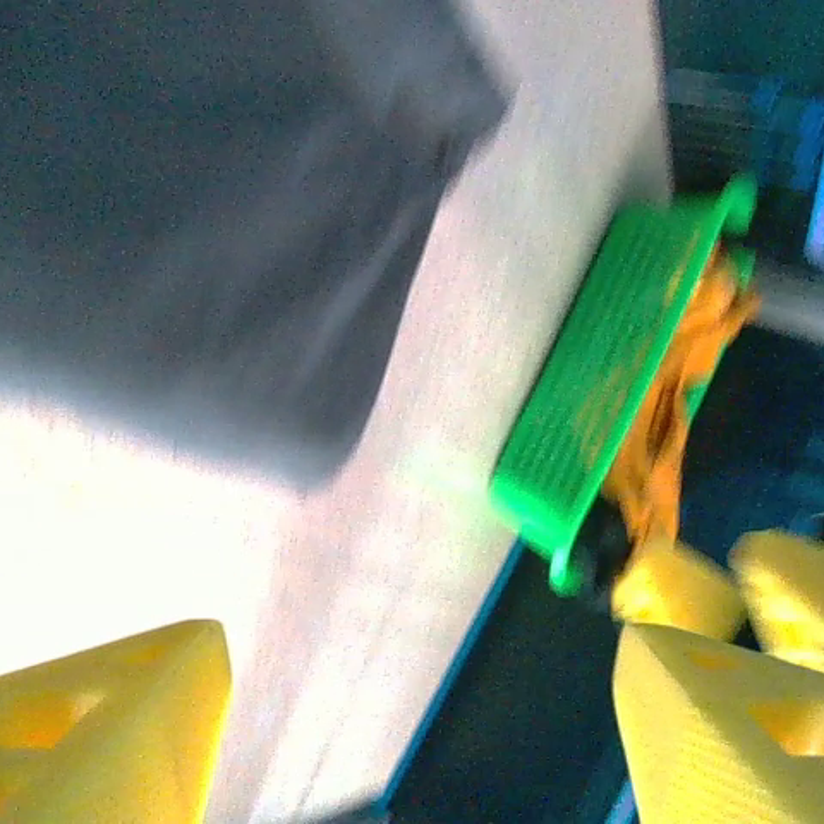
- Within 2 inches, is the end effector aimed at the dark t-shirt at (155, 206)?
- No.
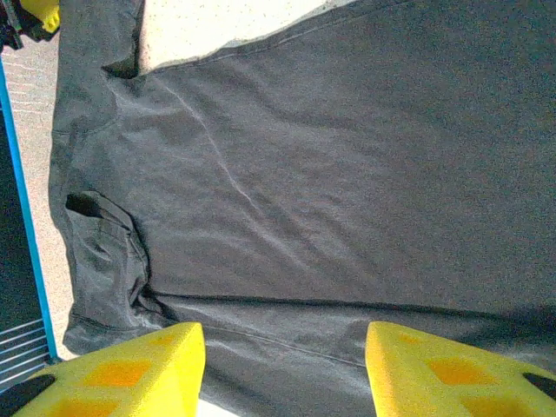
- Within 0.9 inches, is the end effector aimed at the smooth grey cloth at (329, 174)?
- No.
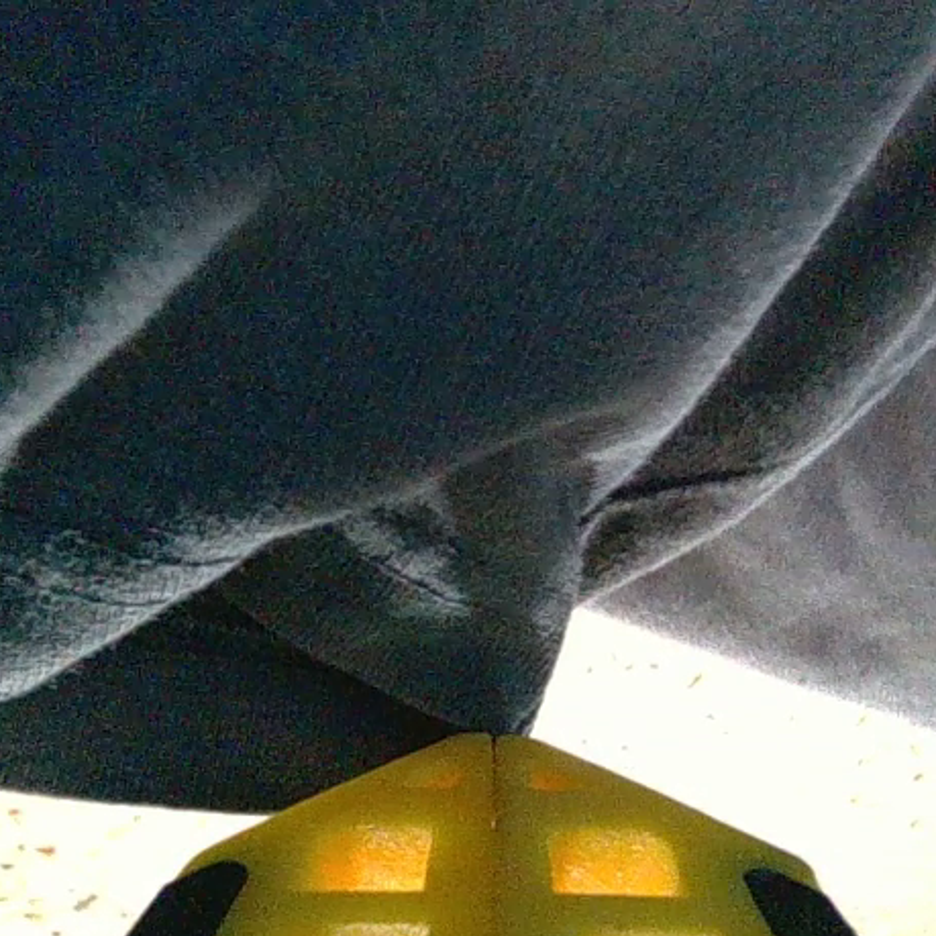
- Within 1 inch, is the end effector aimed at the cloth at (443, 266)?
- No.
